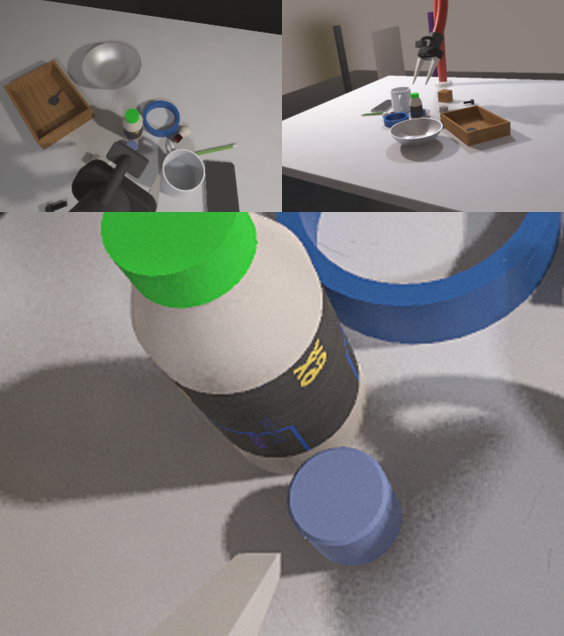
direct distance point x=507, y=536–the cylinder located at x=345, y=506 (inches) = 2
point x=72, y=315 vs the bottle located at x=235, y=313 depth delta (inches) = 5
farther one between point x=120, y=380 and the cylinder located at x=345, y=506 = point x=120, y=380
